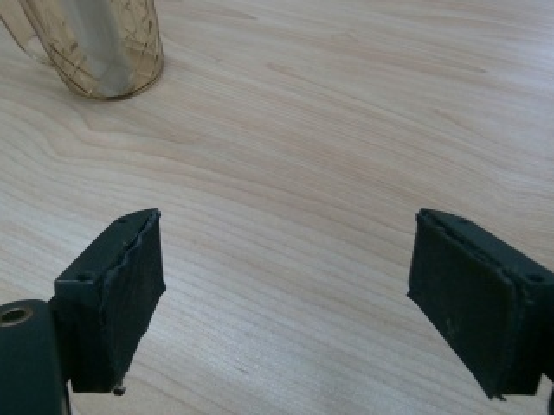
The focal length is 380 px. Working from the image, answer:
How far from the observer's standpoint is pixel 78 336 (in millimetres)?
65

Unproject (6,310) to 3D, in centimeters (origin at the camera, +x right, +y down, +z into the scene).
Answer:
(-4.8, 1.8, 6.3)

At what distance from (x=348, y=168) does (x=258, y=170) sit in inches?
1.99

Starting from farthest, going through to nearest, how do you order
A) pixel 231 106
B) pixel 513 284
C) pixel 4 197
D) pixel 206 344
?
pixel 231 106 > pixel 4 197 > pixel 206 344 > pixel 513 284

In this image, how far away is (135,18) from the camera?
0.709 ft

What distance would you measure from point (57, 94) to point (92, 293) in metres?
0.233

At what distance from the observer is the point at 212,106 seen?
240mm

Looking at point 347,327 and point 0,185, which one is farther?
point 0,185

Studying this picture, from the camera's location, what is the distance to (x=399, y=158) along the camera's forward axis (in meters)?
0.221

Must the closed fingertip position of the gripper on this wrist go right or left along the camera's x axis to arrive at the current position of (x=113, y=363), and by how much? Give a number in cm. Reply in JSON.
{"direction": "left", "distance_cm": 3.2}

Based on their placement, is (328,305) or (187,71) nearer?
(328,305)

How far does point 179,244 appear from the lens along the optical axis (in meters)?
0.182

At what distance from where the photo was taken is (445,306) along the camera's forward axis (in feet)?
0.293

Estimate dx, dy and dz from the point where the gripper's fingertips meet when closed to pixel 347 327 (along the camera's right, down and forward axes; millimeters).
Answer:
(28, 43, 51)

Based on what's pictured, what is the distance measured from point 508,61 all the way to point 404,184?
5.86 inches

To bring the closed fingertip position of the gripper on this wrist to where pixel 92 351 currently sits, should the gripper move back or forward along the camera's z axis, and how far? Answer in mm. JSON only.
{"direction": "back", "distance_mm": 47}

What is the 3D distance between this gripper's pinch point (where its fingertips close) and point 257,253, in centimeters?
7.1

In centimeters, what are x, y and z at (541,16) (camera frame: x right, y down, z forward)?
(21.0, -15.3, 31.4)

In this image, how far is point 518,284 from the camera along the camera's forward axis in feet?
0.228

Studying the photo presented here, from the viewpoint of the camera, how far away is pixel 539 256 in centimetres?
18.7

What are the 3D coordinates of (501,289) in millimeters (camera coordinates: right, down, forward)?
(41, 15, 72)

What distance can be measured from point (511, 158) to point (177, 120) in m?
0.199

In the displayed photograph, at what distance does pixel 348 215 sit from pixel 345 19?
0.622ft

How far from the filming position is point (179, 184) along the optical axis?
0.204 metres

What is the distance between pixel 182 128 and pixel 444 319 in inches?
7.26

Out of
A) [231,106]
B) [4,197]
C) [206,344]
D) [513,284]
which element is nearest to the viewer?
[513,284]
